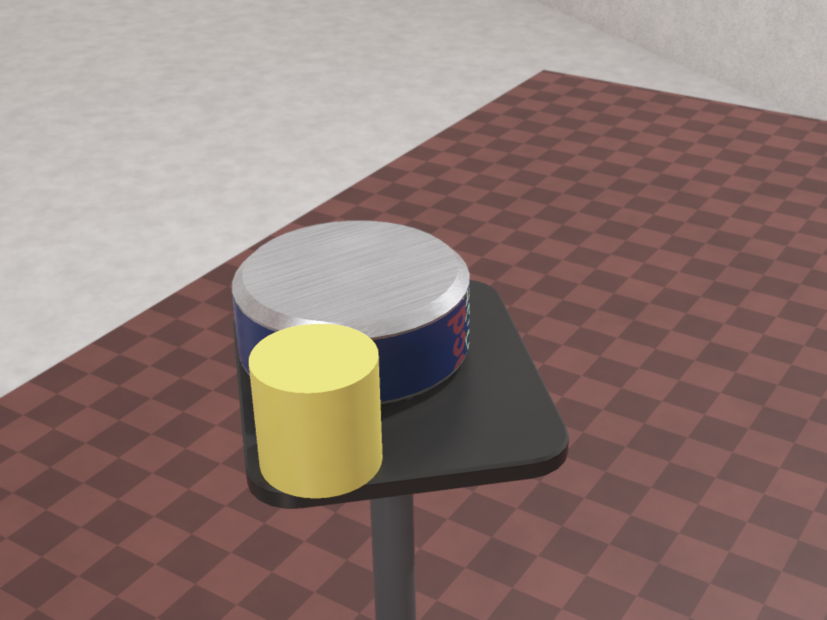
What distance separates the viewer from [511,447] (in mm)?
378

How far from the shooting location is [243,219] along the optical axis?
2.805m

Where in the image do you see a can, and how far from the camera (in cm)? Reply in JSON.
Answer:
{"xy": [363, 295], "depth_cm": 39.6}

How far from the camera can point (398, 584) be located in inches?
18.15

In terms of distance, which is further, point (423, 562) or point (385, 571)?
point (423, 562)

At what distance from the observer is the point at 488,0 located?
175.25 inches

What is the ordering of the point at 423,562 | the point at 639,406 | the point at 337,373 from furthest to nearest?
1. the point at 639,406
2. the point at 423,562
3. the point at 337,373

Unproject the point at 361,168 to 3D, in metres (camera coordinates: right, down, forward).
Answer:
(-0.138, -0.374, 3.061)

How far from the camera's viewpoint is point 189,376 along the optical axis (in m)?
0.803

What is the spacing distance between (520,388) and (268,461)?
0.098 metres

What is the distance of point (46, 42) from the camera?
4081 mm

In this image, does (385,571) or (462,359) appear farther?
(385,571)

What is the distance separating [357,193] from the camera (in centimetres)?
106.3

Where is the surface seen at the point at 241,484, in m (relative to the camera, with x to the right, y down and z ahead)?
(-0.104, 0.105, 0.699)

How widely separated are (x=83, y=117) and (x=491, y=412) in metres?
3.250

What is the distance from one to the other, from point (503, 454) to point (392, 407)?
0.149 feet

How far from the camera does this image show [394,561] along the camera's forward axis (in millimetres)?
455

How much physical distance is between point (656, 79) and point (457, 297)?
338.9 cm
